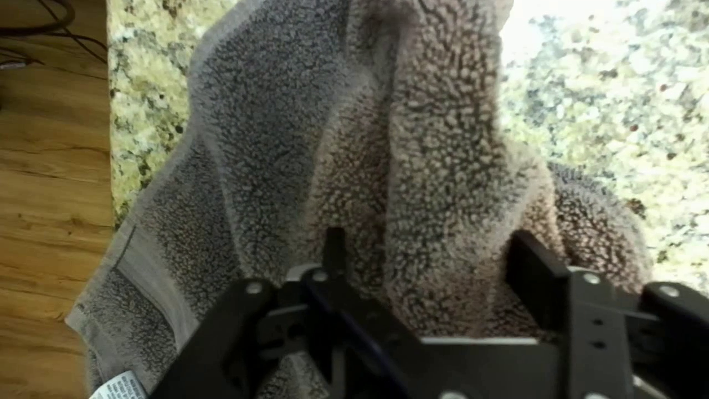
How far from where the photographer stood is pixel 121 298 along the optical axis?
22.6 centimetres

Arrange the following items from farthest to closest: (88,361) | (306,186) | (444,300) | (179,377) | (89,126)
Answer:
(89,126) > (88,361) > (306,186) > (444,300) > (179,377)

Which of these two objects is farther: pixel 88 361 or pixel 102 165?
pixel 102 165

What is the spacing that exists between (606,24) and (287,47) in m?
0.14

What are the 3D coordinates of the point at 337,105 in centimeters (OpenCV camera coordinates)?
(-0.7, -4.1, 17.1)

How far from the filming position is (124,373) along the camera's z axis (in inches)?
8.93

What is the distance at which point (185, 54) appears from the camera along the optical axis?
0.645ft

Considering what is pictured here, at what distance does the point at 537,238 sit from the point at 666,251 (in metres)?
0.12

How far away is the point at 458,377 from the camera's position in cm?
7.4

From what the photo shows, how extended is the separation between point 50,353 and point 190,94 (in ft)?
5.08

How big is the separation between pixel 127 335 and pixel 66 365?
1.44 m

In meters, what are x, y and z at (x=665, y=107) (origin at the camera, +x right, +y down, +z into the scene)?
(0.146, -0.044, 0.191)

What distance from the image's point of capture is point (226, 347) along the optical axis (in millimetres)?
90

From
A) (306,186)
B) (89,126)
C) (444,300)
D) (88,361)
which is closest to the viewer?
(444,300)

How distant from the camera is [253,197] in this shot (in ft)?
0.62

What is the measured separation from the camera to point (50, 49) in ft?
3.40

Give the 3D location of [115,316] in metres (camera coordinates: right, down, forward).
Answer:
(-0.134, 0.064, 0.229)

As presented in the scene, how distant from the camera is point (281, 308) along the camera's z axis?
114 mm

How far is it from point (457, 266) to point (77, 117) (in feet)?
4.07

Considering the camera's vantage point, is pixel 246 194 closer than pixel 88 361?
Yes

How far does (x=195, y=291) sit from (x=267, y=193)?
6.9 centimetres

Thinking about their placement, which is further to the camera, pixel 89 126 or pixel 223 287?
pixel 89 126

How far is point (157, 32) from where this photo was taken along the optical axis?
7.64 inches
